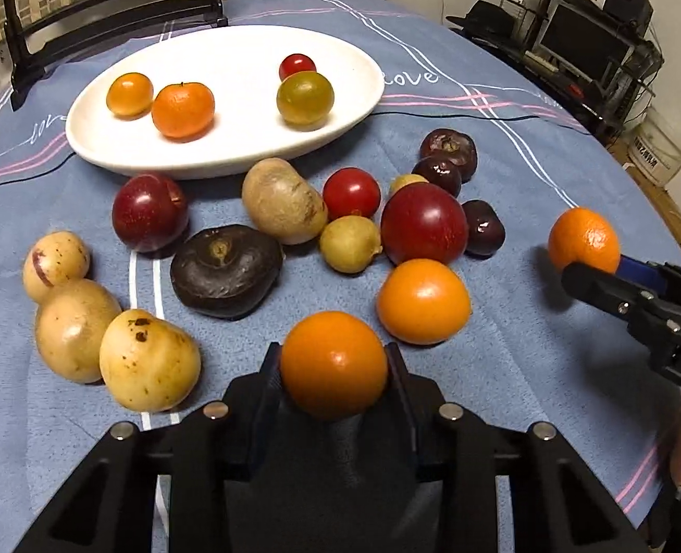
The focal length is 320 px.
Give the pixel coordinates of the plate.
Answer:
(134, 158)

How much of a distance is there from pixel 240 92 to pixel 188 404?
0.233 meters

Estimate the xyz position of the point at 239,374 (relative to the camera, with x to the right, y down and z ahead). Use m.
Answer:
(-0.040, 0.039, 0.120)

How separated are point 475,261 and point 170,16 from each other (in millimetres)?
533

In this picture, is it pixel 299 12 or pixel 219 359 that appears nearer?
pixel 219 359

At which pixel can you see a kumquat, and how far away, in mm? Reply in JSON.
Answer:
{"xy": [333, 364], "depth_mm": 93}

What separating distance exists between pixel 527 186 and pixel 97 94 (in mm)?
366

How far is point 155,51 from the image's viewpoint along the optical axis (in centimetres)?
22.3

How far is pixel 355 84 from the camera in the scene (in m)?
0.228

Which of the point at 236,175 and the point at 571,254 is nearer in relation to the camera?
the point at 571,254

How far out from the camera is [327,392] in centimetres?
9.2

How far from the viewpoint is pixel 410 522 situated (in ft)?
0.306

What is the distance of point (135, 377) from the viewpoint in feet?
0.276

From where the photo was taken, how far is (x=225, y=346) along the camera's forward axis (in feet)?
0.409

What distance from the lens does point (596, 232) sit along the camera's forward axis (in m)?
0.123

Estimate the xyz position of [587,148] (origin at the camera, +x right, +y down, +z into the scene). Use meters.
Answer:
(0.304, -0.153, 0.281)

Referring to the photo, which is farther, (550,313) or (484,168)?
(484,168)

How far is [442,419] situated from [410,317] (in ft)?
0.163

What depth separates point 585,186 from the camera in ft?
0.777
